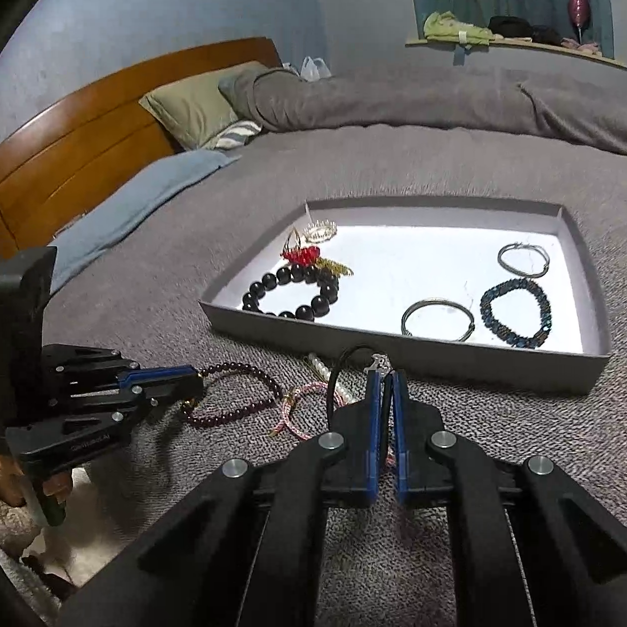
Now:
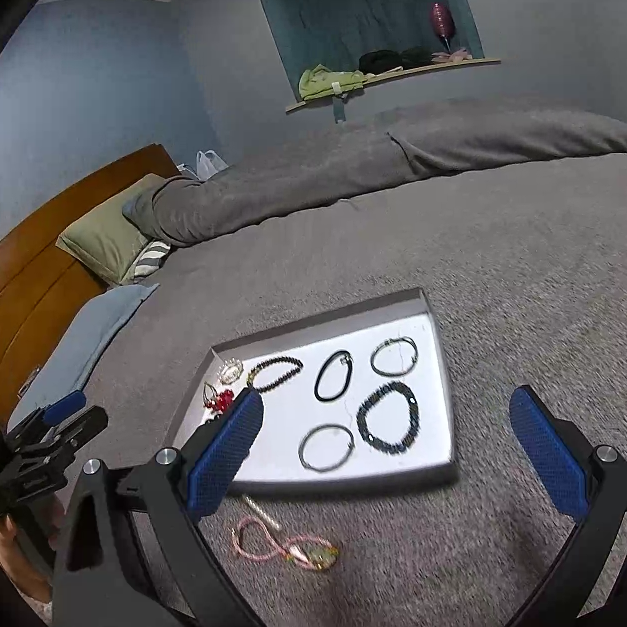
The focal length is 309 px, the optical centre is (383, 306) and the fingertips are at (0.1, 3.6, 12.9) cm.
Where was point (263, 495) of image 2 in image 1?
[340, 359]
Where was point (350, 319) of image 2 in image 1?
[475, 213]
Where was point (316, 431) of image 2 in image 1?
[426, 305]
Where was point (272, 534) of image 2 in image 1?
[341, 411]
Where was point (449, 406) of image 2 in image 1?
[595, 312]
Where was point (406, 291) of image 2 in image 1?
[543, 204]
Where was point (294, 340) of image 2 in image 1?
[406, 218]
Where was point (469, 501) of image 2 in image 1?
[602, 419]
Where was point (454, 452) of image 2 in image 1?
[605, 352]
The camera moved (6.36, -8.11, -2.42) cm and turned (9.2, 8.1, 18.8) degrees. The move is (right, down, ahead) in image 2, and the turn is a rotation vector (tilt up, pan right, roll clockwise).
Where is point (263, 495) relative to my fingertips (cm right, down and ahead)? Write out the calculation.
Match in image 1: (340, 359)
Lens distortion: too large to triangulate
Depth by eye ≈ 20.6 cm
Right of the camera ≈ -10.0 cm
Down from the camera ≈ 15.6 cm
Offset = (right, down, depth) − fingertips = (-10.0, 15.6, 20.6) − (0.1, 3.6, 12.9) = (-10.1, 12.0, 7.7) cm
If I closed now, would that point be between the fingertips? no
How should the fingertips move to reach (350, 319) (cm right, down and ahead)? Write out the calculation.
Match in image 1: (475, 213)
Lens distortion: too large to triangulate
Depth by eye ≈ 33.7 cm
Right of the camera = (x − centre x) × depth / focal length = (350 − 383) × 33.7 / 309 = -3.6 cm
Down from the camera = (y − centre y) × depth / focal length = (319 − 306) × 33.7 / 309 = 1.4 cm
Offset = (right, down, depth) − fingertips = (-3.6, 1.4, 33.7) − (0.1, 3.6, 12.9) = (-3.7, -2.2, 20.8) cm
If I closed now, would that point be between the fingertips? no
